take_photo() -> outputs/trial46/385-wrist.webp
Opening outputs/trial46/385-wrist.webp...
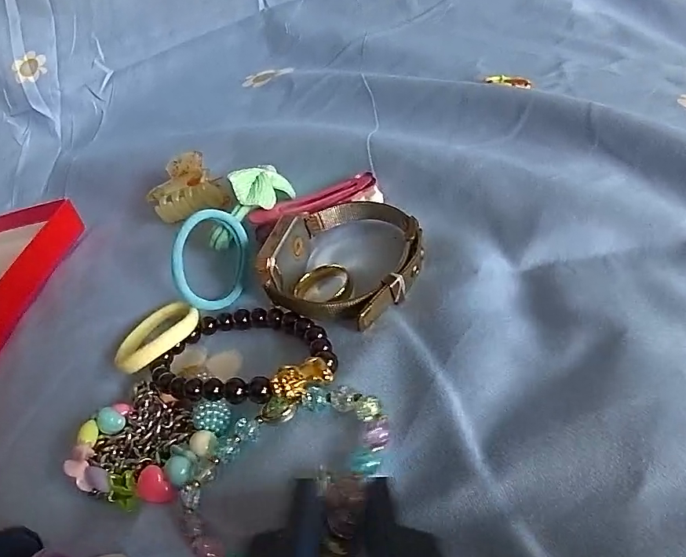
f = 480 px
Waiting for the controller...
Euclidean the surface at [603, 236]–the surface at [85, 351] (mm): 224
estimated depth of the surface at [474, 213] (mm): 186
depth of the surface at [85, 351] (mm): 201
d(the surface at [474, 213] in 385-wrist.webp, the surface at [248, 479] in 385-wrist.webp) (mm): 129
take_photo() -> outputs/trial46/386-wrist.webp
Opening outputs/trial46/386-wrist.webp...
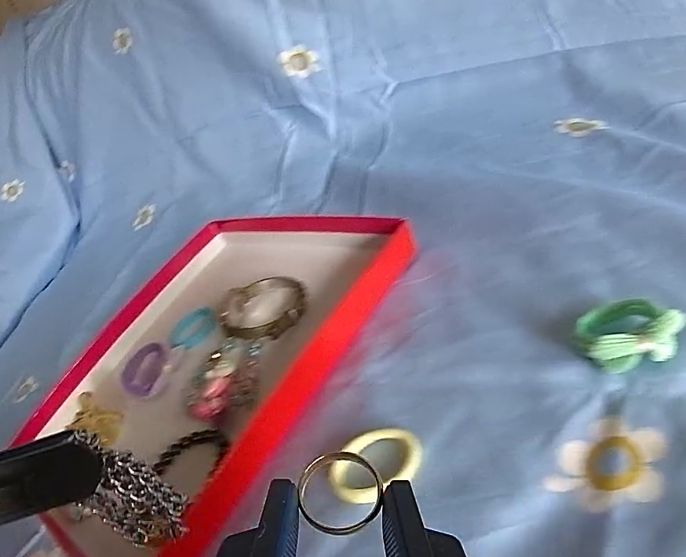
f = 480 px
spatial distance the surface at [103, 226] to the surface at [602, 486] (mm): 798
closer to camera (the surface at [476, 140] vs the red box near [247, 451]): red box near [247, 451]
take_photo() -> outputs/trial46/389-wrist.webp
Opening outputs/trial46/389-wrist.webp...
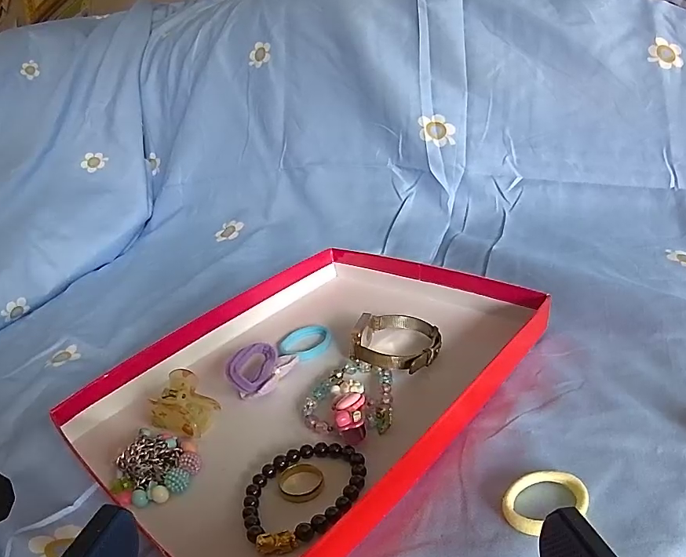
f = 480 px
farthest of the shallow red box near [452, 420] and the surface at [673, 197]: surface at [673, 197]
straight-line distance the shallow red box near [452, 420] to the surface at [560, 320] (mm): 160
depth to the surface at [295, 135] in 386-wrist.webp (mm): 559
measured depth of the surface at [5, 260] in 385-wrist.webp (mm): 315
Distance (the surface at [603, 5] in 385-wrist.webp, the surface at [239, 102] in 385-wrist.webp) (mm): 324
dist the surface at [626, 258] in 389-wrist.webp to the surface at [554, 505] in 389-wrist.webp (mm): 299
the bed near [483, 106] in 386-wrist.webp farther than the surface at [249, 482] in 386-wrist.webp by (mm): 230
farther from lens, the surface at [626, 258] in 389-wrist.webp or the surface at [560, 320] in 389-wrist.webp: surface at [626, 258] in 389-wrist.webp
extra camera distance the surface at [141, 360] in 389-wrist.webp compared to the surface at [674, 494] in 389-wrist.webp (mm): 152
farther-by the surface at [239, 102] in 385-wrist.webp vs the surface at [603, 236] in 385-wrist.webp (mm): 198
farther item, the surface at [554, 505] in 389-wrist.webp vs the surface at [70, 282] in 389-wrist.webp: surface at [70, 282] in 389-wrist.webp
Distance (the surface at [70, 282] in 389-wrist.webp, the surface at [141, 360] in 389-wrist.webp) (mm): 476
